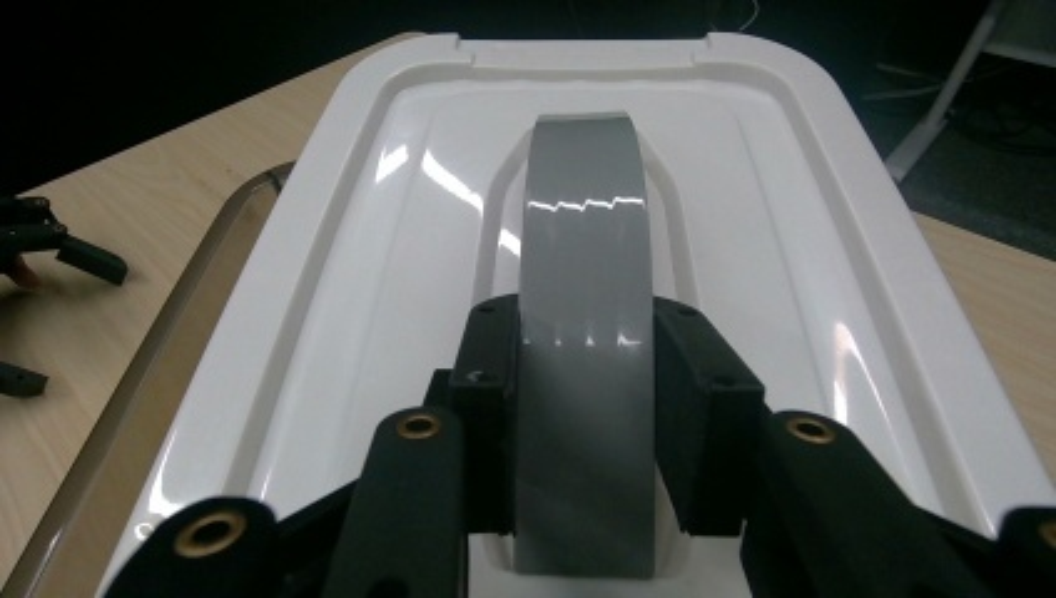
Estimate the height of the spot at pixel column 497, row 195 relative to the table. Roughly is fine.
Its height is 16 cm.
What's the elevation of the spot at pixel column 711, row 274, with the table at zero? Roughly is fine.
It's 15 cm up.
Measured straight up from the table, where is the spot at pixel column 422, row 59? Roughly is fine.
Its height is 17 cm.
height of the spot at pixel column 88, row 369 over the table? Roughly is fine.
It's 0 cm up.
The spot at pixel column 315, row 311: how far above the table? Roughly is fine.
Its height is 15 cm.
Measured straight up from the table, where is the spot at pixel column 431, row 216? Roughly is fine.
Its height is 16 cm.
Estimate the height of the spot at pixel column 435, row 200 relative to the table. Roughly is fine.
Its height is 16 cm.
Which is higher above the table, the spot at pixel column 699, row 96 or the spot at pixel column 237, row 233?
It's the spot at pixel column 699, row 96.
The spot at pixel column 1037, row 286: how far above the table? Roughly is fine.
Its height is 0 cm.
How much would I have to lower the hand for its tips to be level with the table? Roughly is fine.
I'd estimate 19 cm.
